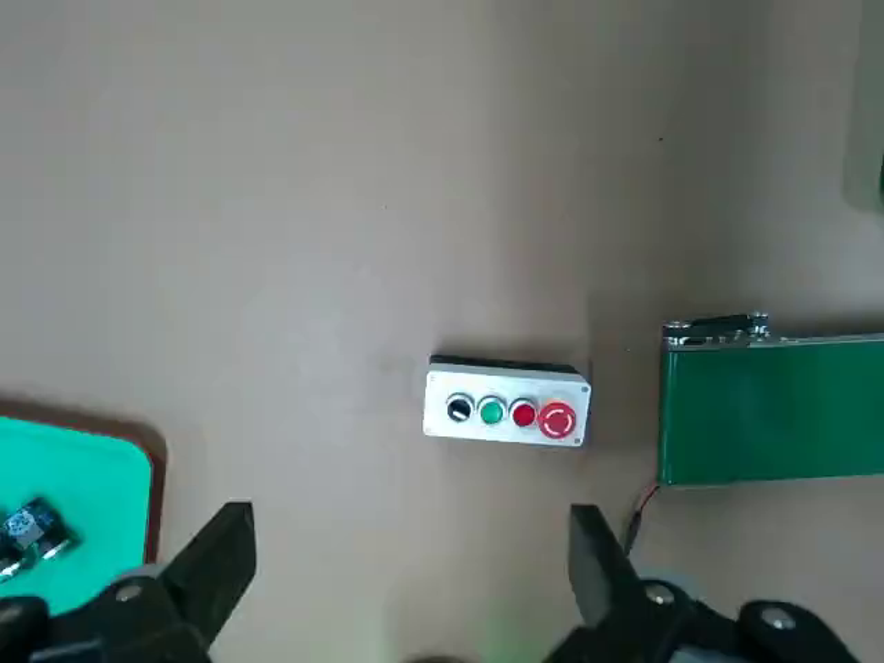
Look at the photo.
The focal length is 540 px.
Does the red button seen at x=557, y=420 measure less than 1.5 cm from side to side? no
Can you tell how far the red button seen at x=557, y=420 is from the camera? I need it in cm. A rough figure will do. 54 cm
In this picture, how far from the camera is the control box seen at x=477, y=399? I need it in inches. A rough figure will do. 22 in
